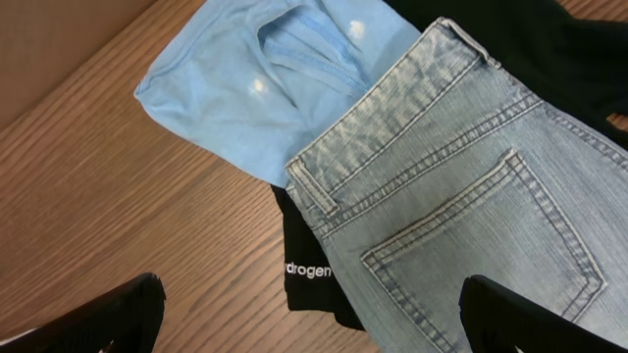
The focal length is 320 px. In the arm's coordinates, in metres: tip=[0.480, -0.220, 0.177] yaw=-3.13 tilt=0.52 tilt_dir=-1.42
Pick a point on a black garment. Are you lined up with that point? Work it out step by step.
Black garment: at (315, 293)
Going straight down, the gripper lands at: (328, 238)
Offset right in the picture ≈ -0.011 m
Offset up in the picture ≈ -0.047 m
Picture right, in the arm's axes = (cos(yaw), sin(yaw)) = (cos(-3.13), sin(-3.13)) = (-1.000, -0.012)
Picture up, in the arm's axes = (-sin(yaw), cos(yaw)) = (0.012, -1.000)
Move = offset right × picture right + offset up × picture up = -0.011 × (-1.000, -0.012) + (-0.047) × (0.012, -1.000) = (0.010, 0.047) m
New position = tip + move = (0.480, -0.220) + (0.010, 0.047) = (0.490, -0.173) m
Distance to move = √(0.010² + 0.047²) = 0.048 m
Lined up (within 0.02 m)? 0.048 ≥ 0.02, so no
